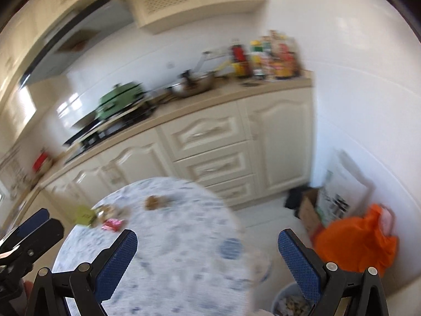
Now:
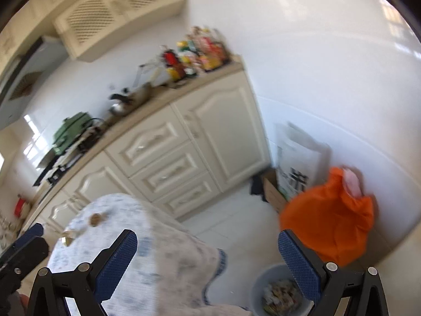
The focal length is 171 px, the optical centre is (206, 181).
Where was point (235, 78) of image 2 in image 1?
[303, 92]
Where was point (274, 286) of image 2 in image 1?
[288, 300]
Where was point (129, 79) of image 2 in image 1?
[190, 62]
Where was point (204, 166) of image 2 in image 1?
[251, 169]
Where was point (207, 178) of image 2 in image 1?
[250, 181]
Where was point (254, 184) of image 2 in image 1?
[289, 198]
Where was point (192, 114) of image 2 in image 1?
[256, 116]
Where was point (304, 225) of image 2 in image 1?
[338, 250]
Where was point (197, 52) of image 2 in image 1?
[271, 56]
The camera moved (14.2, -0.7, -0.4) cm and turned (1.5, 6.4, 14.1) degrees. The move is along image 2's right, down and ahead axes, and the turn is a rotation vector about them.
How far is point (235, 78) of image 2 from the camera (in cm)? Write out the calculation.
In image 1: (303, 92)
Lens distortion: too large to triangulate
Estimated depth: about 73.1 cm
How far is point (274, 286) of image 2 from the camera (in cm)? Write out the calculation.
In image 1: (288, 300)
Lens distortion: too large to triangulate
Estimated depth: about 62.2 cm
